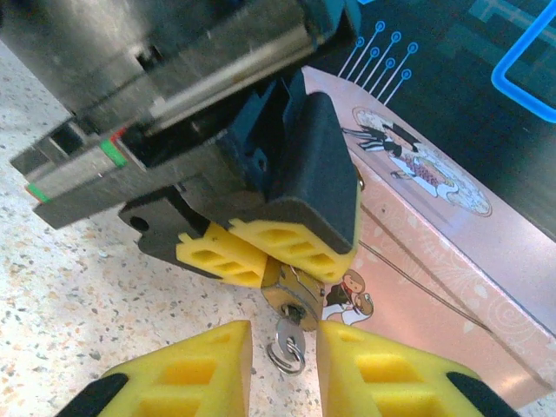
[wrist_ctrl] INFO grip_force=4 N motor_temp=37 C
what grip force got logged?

4 N

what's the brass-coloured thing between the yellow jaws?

a padlock

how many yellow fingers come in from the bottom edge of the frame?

There are two.

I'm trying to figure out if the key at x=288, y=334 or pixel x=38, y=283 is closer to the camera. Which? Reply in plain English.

Of the key at x=288, y=334 and pixel x=38, y=283, the one in front from the camera's view is the key at x=288, y=334.

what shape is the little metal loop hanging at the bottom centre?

It's a round ring.

